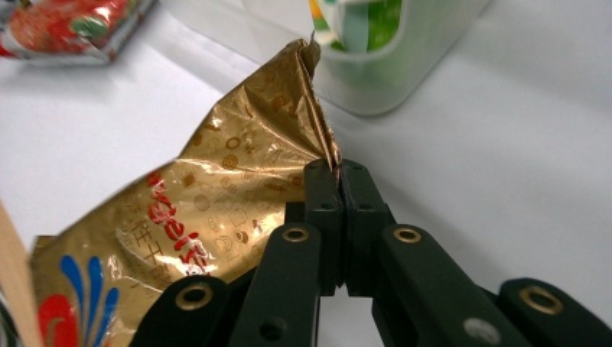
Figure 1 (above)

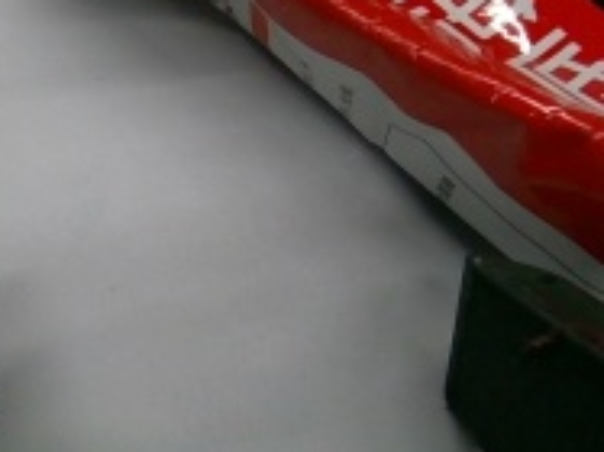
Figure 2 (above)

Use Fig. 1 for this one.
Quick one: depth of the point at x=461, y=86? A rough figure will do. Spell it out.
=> sixteen centimetres
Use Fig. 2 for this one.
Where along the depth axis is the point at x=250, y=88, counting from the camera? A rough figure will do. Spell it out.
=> fourteen centimetres
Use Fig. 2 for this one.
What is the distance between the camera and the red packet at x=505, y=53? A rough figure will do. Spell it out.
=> twelve centimetres
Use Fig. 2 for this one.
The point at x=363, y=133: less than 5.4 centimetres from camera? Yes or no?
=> no
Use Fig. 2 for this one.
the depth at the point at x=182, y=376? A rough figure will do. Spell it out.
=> eleven centimetres
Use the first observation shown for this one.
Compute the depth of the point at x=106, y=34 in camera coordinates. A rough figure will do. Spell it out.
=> twenty-four centimetres
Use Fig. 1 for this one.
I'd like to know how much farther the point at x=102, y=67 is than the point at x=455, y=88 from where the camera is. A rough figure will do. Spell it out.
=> ten centimetres
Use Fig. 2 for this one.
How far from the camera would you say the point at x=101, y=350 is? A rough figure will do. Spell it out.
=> eleven centimetres
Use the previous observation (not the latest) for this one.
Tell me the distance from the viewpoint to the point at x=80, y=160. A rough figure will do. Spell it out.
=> twenty-two centimetres
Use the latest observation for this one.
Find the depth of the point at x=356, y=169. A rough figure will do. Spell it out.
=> thirteen centimetres
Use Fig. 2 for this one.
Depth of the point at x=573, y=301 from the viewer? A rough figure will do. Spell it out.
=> nine centimetres
